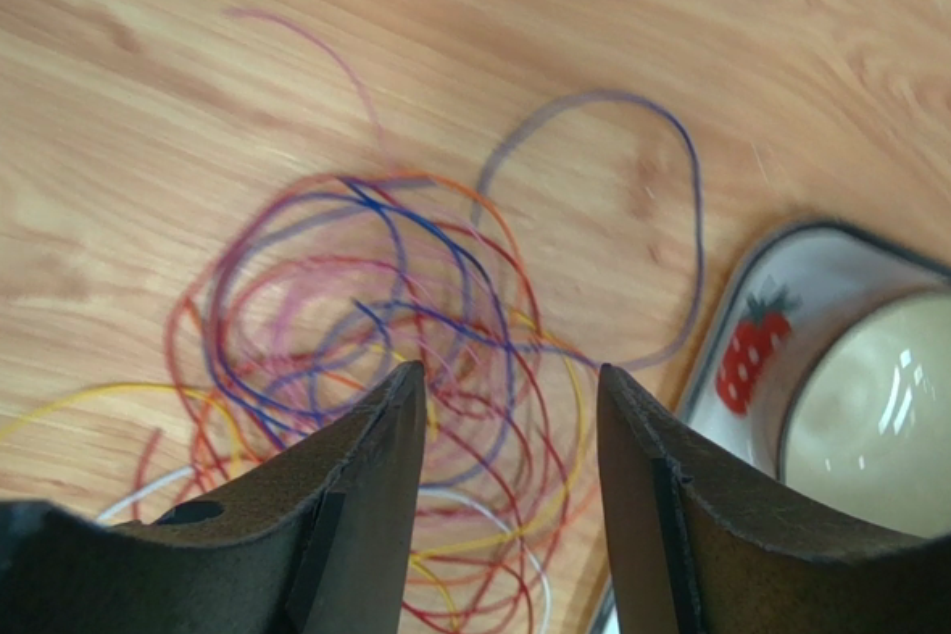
In which direction, right or left, would the beige bowl at (906, 407) travel across the frame if it were taken away from the middle?
Answer:
right
Is the strip of image to the left of the beige bowl at (906, 407) narrower than the strip to its right?
Answer:
no
